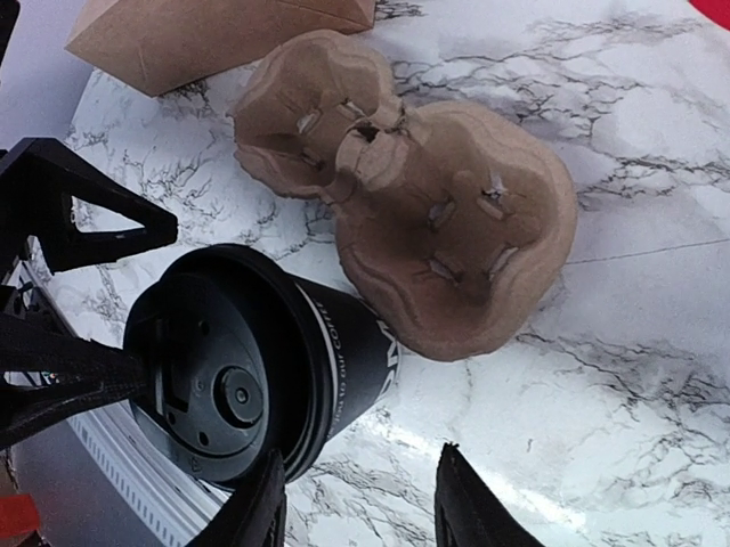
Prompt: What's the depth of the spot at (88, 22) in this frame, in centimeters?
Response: 23 centimeters.

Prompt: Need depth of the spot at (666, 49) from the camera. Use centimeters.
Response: 16 centimeters.

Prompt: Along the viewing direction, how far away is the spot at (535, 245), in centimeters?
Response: 15 centimeters.

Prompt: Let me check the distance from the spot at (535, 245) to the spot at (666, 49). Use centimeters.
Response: 17 centimeters.

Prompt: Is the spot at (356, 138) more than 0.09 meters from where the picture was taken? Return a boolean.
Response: True

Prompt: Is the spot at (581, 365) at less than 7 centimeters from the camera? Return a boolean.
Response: False

